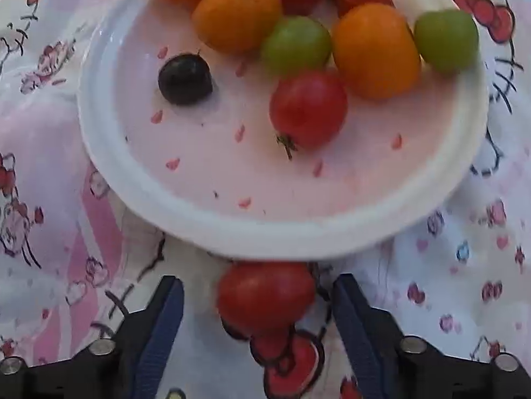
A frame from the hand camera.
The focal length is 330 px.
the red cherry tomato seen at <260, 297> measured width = 3 centimetres.
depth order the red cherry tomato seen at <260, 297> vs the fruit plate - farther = The fruit plate.
